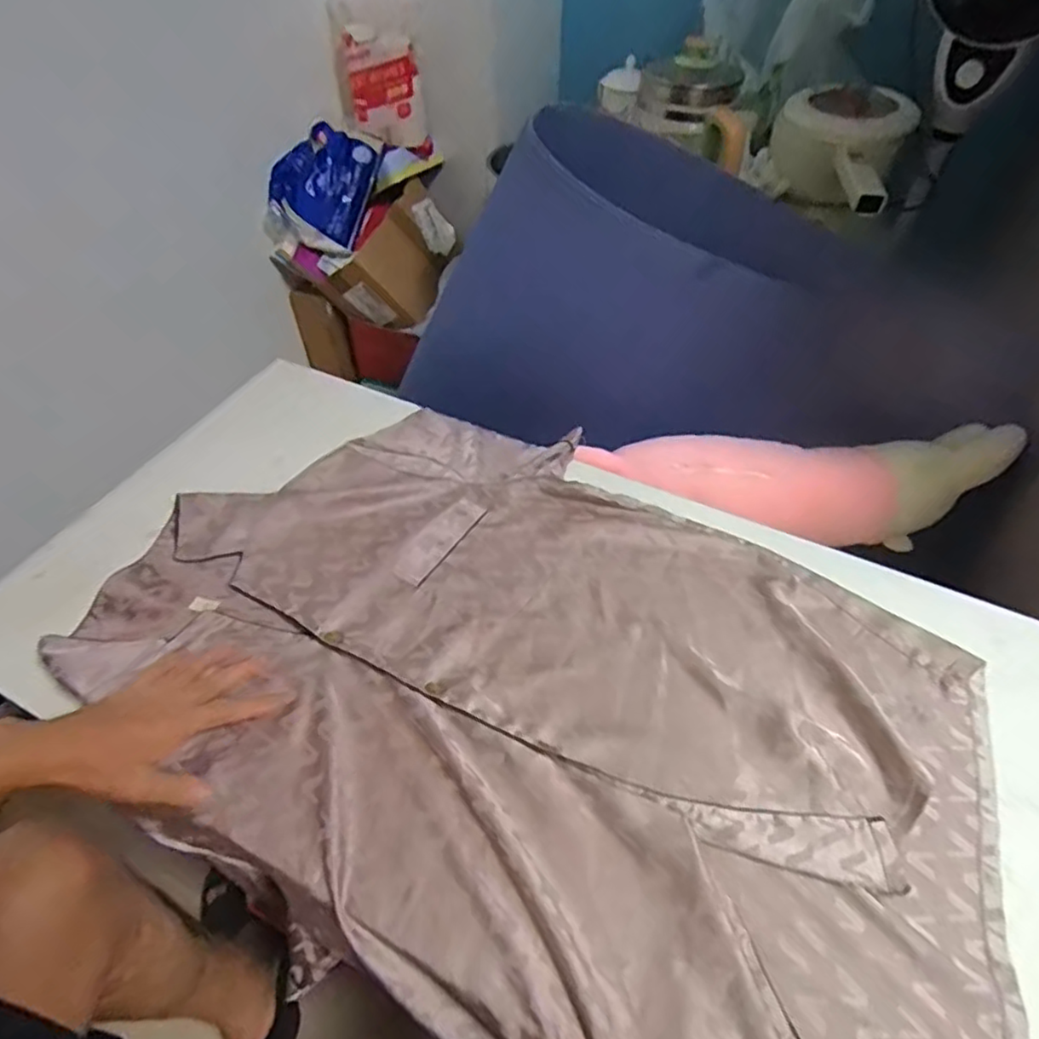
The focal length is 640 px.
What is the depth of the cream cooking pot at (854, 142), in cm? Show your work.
Opposite edges: (771, 130), (916, 129)
Physical span ≈ 21.3 cm
Span in the image = sqrt((916 - 771)^2 + (130 - 129)^2) = 145 px
Distance = focal length * physical span / span in the image = 640 * 21.3 / 145 = 94.0 cm
